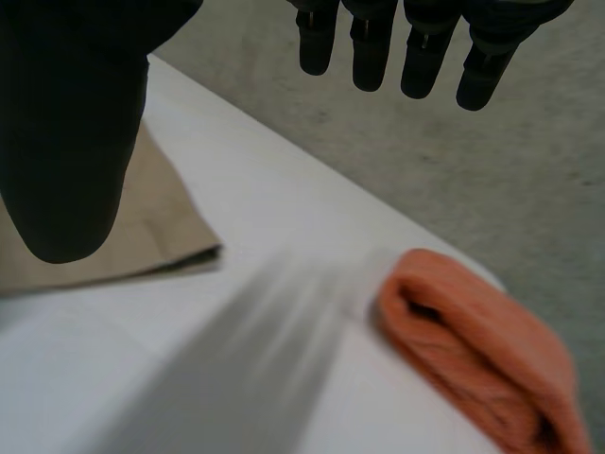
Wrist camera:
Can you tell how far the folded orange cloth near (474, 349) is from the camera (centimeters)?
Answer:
30.1 centimeters
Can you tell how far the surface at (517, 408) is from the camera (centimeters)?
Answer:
29.0 centimeters
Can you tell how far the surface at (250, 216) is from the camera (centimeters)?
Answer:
41.5 centimeters
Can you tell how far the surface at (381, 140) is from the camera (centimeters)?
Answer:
67.1 centimeters
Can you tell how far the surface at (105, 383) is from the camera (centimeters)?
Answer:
19.9 centimeters
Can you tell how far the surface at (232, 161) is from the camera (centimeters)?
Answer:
50.9 centimeters
